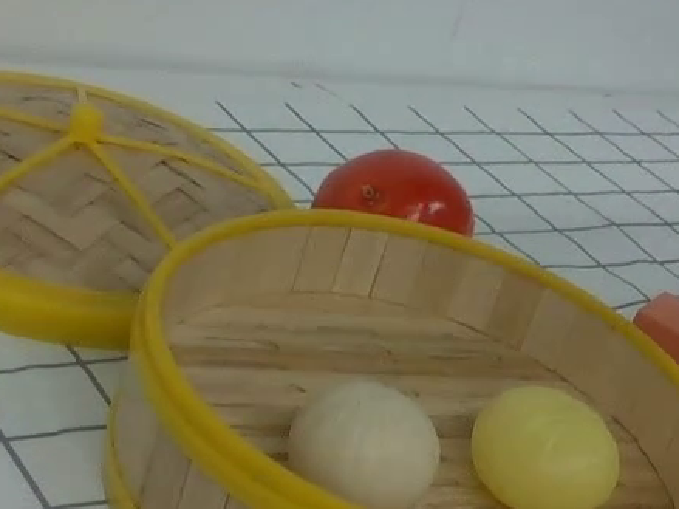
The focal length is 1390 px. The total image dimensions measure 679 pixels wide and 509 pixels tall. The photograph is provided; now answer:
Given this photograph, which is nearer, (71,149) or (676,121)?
(71,149)

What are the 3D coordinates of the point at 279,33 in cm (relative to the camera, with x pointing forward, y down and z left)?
(88.3, -13.7, 3.7)

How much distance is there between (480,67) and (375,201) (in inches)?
15.73

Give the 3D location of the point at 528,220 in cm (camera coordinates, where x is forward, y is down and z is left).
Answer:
(81.9, -2.0, -11.0)

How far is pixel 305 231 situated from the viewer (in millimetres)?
572

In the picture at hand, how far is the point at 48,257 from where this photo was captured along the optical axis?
572 millimetres

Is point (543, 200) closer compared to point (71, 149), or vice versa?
point (71, 149)

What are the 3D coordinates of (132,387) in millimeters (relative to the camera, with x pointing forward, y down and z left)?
(465, 45, 69)

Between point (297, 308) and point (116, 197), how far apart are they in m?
0.103

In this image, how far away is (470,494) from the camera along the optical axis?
0.497 metres

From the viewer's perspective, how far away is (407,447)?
0.459 meters

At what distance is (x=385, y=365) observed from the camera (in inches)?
21.91

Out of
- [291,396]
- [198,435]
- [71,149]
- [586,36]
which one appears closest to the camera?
[198,435]

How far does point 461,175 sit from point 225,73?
0.526ft

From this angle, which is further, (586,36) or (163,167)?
(586,36)

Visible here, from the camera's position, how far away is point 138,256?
0.589 meters

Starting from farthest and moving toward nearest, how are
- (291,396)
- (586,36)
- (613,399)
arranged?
(586,36), (613,399), (291,396)

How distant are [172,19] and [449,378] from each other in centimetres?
36.1

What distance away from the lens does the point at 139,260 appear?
0.587m

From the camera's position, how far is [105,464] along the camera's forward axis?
0.486 m

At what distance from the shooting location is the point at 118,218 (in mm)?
604

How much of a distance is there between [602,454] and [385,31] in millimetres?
483

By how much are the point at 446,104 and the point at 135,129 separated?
1.083 feet
